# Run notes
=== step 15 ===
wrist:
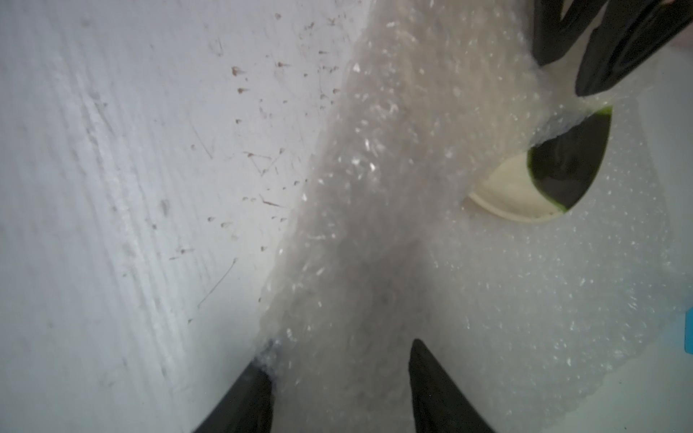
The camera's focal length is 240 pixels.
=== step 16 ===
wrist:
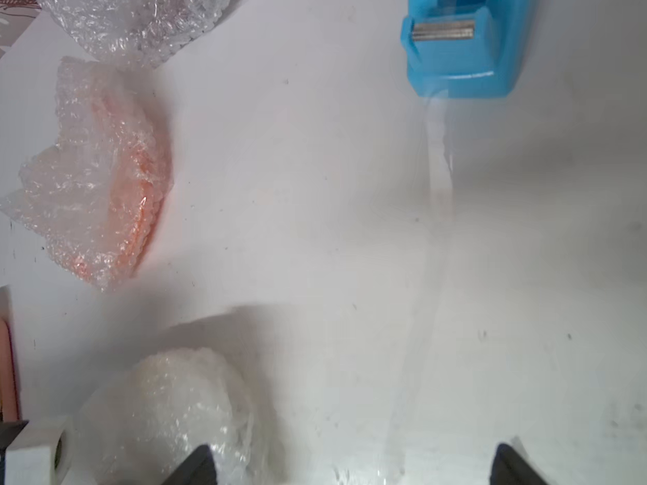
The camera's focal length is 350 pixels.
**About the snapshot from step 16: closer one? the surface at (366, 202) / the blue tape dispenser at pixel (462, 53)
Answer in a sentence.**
That would be the blue tape dispenser at pixel (462, 53).

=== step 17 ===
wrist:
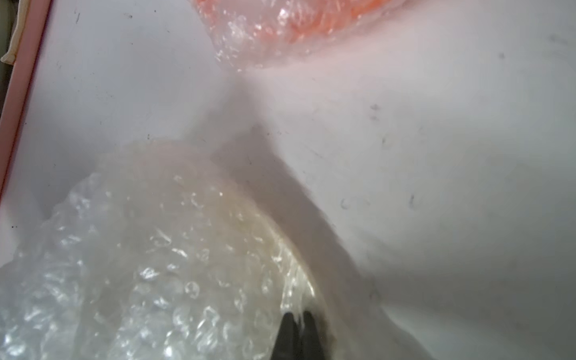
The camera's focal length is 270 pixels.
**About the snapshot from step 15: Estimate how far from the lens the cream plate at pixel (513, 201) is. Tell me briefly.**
12.8 cm or so.

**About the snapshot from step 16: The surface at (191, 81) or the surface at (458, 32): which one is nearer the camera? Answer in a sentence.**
The surface at (458, 32) is closer.

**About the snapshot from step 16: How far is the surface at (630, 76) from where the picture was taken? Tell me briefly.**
Close to 13.5 cm.

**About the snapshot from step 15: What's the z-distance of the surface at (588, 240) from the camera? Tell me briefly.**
Roughly 16.9 cm from the viewpoint.

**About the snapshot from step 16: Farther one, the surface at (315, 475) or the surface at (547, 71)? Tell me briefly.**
The surface at (315, 475), by depth.

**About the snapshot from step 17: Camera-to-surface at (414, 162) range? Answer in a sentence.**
It's 8.7 cm away.

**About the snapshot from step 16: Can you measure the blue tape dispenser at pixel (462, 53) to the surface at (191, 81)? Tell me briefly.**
Straight line: 22.4 cm.

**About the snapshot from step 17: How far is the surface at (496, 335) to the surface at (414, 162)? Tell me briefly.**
Somewhere around 5.1 cm.

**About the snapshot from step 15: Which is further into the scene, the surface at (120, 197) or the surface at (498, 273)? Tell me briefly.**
Farther: the surface at (498, 273)

